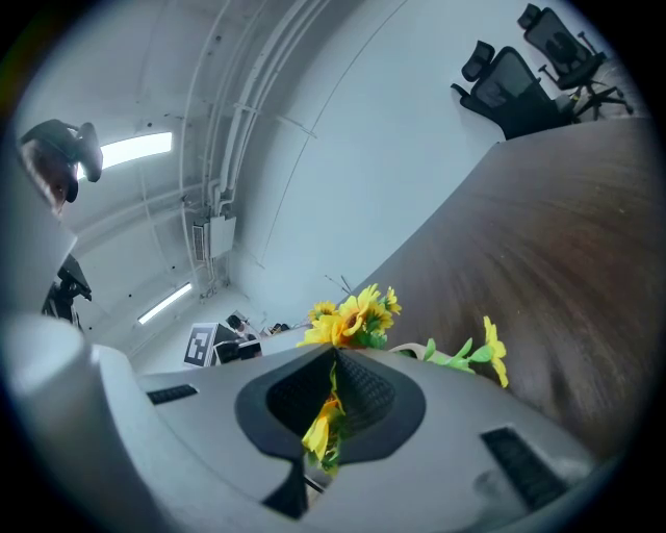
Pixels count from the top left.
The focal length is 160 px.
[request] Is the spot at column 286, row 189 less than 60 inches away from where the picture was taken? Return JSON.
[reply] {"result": false}
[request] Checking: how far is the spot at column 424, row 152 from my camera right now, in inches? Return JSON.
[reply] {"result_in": 45.9}
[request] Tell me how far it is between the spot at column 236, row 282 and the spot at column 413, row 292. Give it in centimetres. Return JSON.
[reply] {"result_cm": 455.8}
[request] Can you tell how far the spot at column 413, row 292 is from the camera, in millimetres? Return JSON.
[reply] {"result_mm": 352}
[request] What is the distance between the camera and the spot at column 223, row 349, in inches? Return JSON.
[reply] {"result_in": 5.9}
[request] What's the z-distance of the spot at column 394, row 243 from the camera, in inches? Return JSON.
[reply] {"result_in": 68.7}
